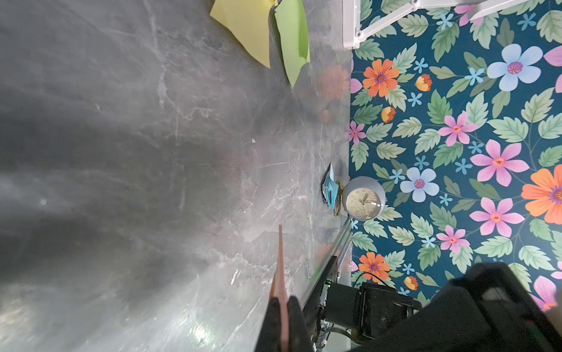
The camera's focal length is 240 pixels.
The distance between the lens and the surface at (x=265, y=332) is 0.076 m.
Checking the surface at (x=293, y=258) against the surface at (x=10, y=67), the one with less depth is the surface at (x=10, y=67).
Of the surface at (x=13, y=118) and the surface at (x=379, y=270), the camera is closer to the surface at (x=13, y=118).
The distance from the surface at (x=265, y=332) to the surface at (x=13, y=118) is 0.110 m.
Between the surface at (x=149, y=96) and the surface at (x=28, y=253), the more distant from the lens is the surface at (x=149, y=96).
The direct distance between the surface at (x=28, y=253) and the surface at (x=379, y=270) works out to 0.778 m.
